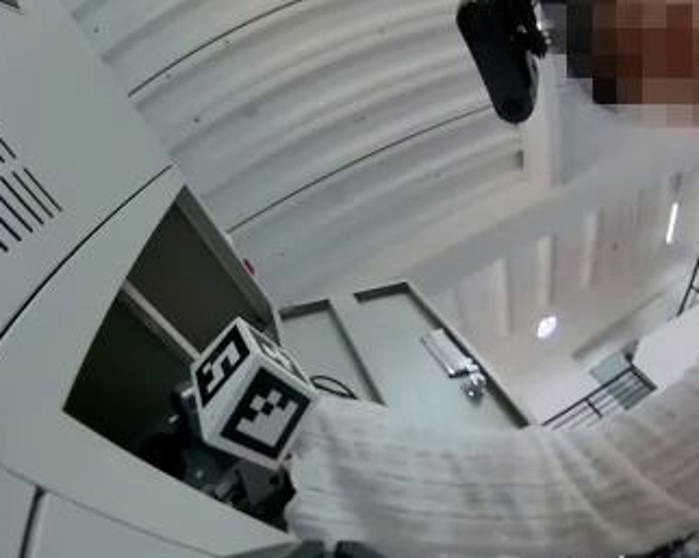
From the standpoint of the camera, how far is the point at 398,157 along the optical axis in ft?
5.50

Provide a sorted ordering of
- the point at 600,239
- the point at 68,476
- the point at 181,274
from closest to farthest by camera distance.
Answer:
the point at 68,476
the point at 181,274
the point at 600,239

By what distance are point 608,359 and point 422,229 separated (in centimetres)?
657.2

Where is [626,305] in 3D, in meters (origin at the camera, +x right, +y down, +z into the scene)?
(5.664, 0.177, 5.783)

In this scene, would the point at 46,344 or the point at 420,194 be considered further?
the point at 420,194

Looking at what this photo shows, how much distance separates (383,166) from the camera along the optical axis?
65.92 inches

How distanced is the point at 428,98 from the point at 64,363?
5.947 ft

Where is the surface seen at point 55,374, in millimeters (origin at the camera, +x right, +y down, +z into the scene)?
(-102, 26, 86)

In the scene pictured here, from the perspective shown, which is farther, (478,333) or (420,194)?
(478,333)

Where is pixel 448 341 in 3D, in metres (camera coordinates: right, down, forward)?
(0.152, 0.091, 0.488)

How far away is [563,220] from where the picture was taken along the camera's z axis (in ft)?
6.20

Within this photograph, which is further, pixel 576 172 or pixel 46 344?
pixel 576 172

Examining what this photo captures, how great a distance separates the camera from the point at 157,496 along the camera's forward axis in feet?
0.30

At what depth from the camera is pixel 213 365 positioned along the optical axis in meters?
0.22

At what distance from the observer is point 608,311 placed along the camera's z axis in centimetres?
581.4

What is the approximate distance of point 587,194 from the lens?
1859 millimetres

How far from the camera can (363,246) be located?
1833 mm

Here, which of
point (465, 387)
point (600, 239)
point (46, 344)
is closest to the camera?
point (46, 344)

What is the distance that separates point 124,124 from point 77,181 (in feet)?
0.64

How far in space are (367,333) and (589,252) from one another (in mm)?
6131

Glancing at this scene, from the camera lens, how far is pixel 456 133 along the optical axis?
5.597 ft

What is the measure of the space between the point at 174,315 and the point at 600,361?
7.79m

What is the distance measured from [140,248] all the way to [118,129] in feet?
0.57
